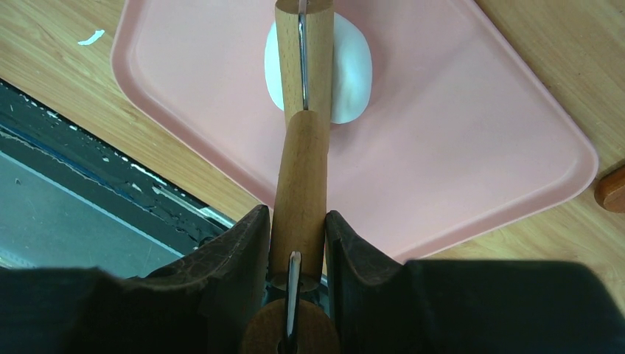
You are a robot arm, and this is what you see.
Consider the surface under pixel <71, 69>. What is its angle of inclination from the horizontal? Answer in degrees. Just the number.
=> 0
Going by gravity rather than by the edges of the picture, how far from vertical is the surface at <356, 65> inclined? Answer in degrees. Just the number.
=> 43
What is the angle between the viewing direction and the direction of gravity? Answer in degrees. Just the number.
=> 42
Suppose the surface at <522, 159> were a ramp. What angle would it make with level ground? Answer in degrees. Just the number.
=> 1
